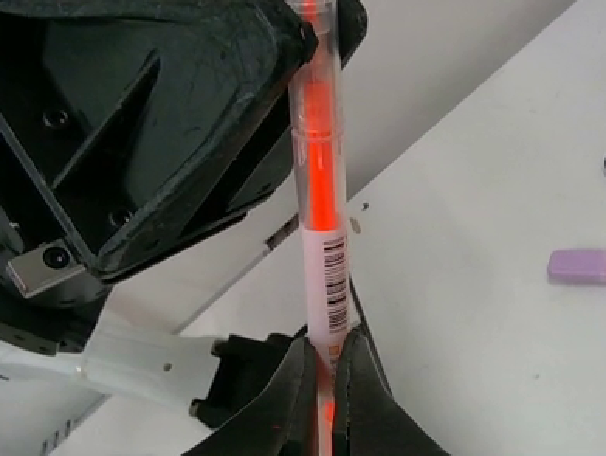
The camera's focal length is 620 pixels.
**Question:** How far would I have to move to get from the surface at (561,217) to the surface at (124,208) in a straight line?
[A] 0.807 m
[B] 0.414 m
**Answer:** [B]

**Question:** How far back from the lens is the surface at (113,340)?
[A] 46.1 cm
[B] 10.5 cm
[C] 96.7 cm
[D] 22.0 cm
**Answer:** [A]

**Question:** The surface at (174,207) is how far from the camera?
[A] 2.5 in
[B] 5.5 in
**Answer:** [B]

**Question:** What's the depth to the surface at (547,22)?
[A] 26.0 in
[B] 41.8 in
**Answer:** [A]

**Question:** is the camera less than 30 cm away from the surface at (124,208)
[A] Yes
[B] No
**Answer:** [A]

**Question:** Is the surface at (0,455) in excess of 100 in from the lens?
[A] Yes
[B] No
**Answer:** [B]

